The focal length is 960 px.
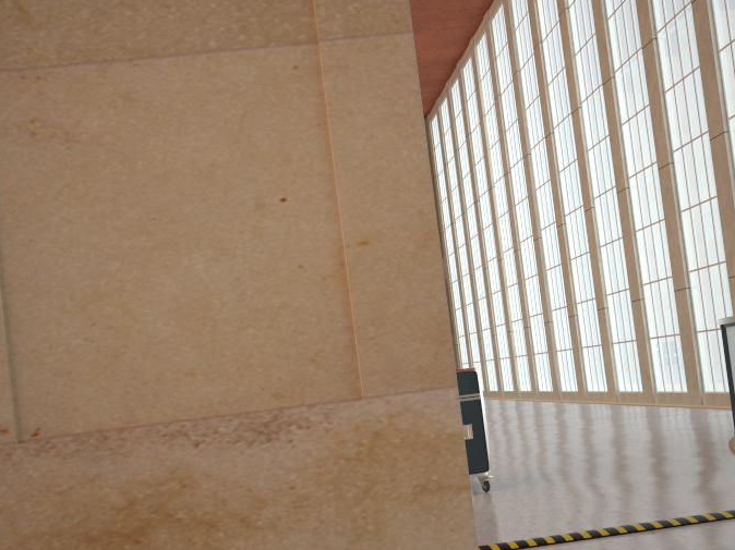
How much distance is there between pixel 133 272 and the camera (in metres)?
5.43

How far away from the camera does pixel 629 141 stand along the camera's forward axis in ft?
98.9

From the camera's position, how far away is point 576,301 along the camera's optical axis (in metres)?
36.6

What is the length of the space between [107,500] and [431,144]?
56765mm

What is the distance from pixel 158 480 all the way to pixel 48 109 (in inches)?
85.4

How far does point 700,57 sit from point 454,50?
84.2ft

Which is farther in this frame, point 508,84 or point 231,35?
point 508,84

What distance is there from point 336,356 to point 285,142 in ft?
4.14

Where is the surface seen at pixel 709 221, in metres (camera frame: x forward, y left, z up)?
(25.40, -8.90, 1.37)

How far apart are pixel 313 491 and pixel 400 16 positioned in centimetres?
278

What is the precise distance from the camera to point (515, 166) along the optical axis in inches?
1698

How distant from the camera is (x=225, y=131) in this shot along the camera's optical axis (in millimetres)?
5574

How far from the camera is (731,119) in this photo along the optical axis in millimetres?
23838

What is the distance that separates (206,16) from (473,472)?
7.44m

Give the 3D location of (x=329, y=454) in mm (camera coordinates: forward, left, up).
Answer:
(5381, 212, -1015)

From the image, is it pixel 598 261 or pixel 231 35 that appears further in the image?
pixel 598 261

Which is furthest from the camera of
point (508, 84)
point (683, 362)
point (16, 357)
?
point (508, 84)

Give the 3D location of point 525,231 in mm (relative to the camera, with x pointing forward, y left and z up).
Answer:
(42593, -6893, 1882)

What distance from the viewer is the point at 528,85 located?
131 ft

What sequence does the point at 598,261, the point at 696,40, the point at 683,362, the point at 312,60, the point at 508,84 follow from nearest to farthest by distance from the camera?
the point at 312,60 → the point at 696,40 → the point at 683,362 → the point at 598,261 → the point at 508,84

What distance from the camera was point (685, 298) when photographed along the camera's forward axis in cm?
2688

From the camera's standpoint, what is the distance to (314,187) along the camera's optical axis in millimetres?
5583

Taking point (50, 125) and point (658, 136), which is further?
point (658, 136)
